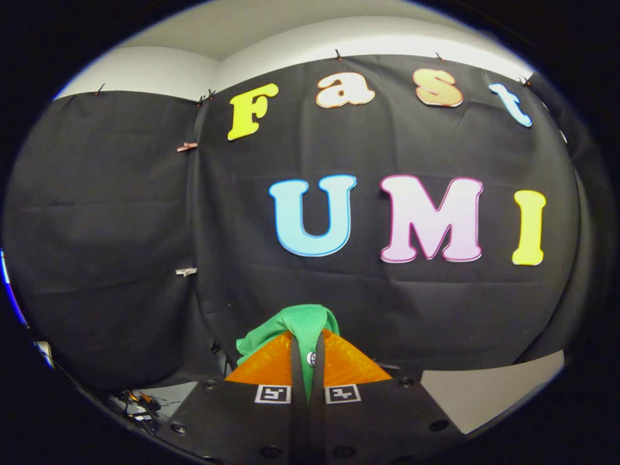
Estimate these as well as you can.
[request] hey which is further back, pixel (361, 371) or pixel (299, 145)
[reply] pixel (299, 145)
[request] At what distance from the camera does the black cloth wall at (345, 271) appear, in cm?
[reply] 69.7 centimeters.
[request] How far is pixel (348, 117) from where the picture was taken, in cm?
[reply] Depth: 65.2 centimeters.
